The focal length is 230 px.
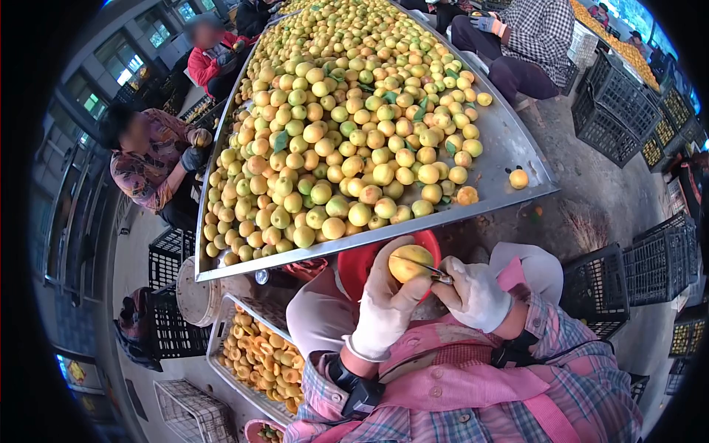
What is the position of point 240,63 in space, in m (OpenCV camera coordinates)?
(-1.056, -1.276, 1.234)

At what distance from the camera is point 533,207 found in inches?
32.83

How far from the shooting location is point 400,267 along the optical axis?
0.247 m

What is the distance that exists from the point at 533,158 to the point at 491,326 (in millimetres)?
477

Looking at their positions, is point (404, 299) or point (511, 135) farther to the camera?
point (511, 135)

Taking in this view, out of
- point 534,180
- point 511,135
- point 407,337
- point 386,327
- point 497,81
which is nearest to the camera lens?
point 386,327

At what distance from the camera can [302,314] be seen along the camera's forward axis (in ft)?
1.361

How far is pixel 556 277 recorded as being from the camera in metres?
0.346

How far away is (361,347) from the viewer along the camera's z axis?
242 mm

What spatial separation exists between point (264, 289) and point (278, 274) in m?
0.255

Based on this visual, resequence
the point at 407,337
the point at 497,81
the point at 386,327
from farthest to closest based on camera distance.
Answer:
1. the point at 497,81
2. the point at 407,337
3. the point at 386,327

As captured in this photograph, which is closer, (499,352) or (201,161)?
(499,352)

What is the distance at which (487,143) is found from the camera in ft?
1.791

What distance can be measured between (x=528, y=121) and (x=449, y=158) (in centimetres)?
96.9

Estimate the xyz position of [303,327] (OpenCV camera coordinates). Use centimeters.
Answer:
(-14.0, 20.8, 40.5)

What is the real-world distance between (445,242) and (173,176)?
3.760ft

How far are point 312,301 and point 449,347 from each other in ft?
0.925

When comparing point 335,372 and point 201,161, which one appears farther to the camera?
point 201,161

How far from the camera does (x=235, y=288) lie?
78.2 centimetres

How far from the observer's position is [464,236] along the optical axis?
2.846 ft

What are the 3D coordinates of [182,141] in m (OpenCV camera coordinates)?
(-0.853, -0.365, 0.694)

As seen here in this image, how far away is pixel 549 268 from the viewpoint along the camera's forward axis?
1.162ft

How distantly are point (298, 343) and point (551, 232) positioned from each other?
1077mm
